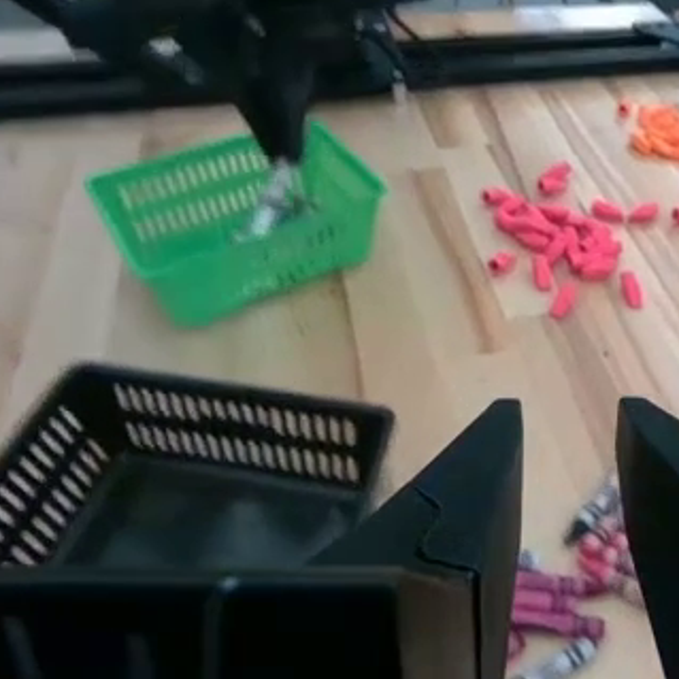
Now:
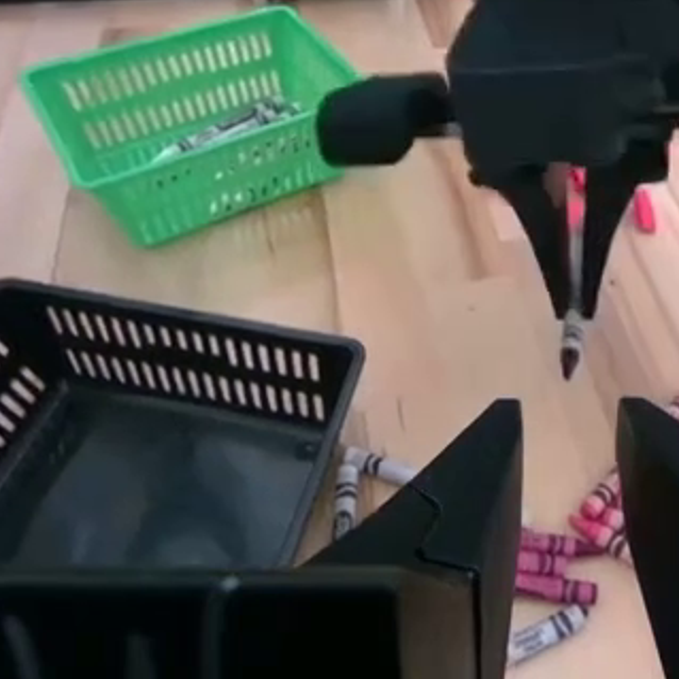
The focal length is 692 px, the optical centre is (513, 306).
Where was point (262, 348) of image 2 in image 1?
[304, 416]
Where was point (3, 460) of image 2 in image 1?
[73, 524]
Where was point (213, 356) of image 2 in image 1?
[260, 425]
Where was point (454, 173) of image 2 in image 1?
[461, 259]
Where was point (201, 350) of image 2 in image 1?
[249, 420]
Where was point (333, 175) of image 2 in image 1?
[352, 262]
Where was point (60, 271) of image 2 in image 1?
[113, 353]
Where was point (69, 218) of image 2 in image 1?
[119, 306]
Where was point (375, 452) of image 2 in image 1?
hidden
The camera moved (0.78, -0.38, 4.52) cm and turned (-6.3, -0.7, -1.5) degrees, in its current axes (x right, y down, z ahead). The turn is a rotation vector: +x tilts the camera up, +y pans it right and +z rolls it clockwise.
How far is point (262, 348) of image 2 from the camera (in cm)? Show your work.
Same point in image 1: (304, 416)
Lens distortion: small
Corrected for the turn = (304, 416) rotated by (6.3, 0.7, 1.5) degrees = (314, 333)
Disparity in x = 314 - 262 = 52 px
Pixels from centre = 314 - 513 = -199 px
Depth = (focal length * move right - pixels from centre * move ahead) / disparity = (692 * 0.78 - (-199) * 4.52) / 52 = (539.76 - (-899.48)) / 52 = 1439.24 / 52 = 27.7 cm
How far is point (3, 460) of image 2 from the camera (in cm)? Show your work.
Same point in image 1: (73, 524)
Lens distortion: too large to triangulate
Estimated depth ~ 27.5 cm
